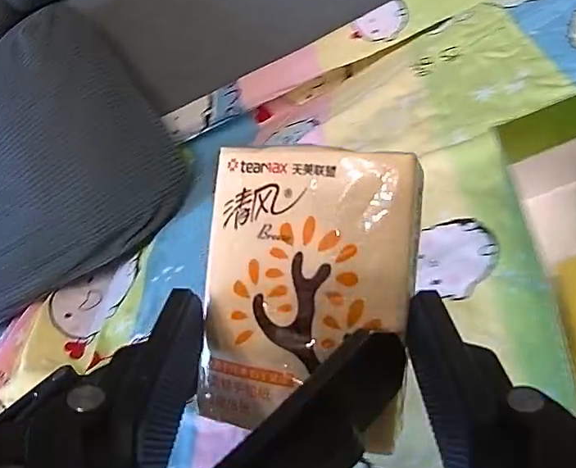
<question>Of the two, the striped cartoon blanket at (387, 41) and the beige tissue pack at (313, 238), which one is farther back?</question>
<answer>striped cartoon blanket</answer>
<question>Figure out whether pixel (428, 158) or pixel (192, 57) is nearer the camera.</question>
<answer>pixel (428, 158)</answer>
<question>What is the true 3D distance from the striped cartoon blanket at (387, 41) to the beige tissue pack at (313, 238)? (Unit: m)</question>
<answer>0.538</answer>
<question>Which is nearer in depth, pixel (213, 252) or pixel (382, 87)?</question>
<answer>pixel (213, 252)</answer>
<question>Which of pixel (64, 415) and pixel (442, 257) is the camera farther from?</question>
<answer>pixel (442, 257)</answer>
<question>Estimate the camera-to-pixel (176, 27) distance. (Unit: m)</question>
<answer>0.646</answer>
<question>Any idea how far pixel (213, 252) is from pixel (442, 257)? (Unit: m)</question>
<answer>0.243</answer>
